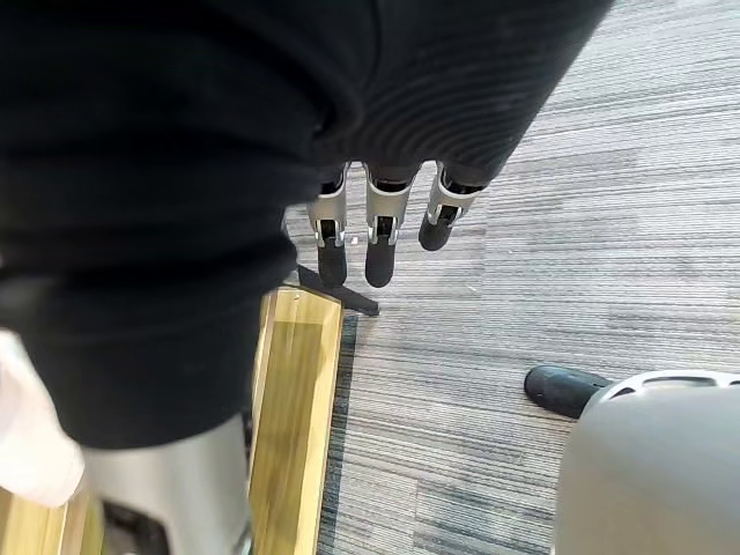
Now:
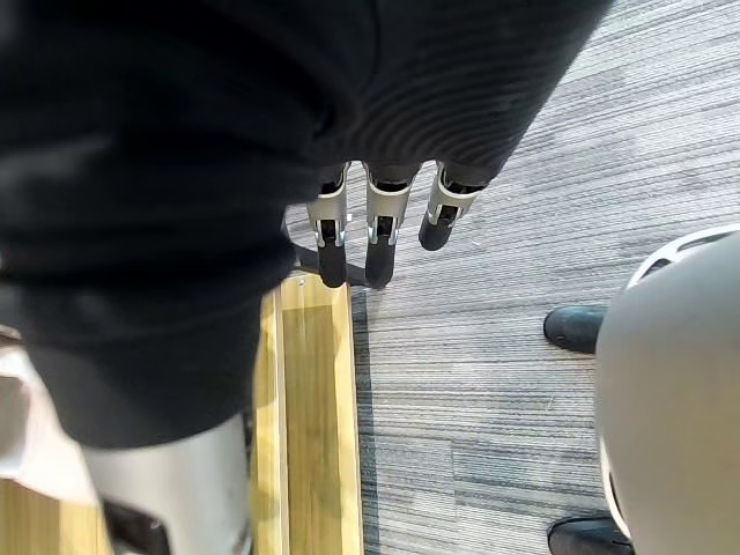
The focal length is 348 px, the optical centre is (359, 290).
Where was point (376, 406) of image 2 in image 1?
[349, 432]
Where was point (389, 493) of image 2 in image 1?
[347, 523]
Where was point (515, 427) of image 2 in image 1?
[482, 476]
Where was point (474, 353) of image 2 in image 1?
[454, 395]
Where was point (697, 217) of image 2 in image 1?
[685, 303]
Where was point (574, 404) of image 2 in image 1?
[542, 462]
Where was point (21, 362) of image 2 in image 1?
[9, 343]
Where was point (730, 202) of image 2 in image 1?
[717, 295]
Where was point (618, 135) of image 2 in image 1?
[622, 212]
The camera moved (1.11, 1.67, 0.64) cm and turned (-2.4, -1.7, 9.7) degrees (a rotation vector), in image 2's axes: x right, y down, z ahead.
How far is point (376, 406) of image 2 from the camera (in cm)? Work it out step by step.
In image 1: (349, 432)
Lens distortion: small
Without the rotation = (349, 432) rotated by (2.4, 1.7, -9.7) degrees = (382, 414)
Disparity in y = 414 - 406 = 8 px, too small to triangulate
Depth ≈ 63.5 cm
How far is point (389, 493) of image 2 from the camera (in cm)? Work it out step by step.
In image 1: (347, 523)
Lens distortion: small
Without the rotation = (347, 523) rotated by (2.4, 1.7, -9.7) degrees = (395, 501)
Disparity in y = 501 - 493 = 8 px, too small to triangulate
Depth ≈ 61.2 cm
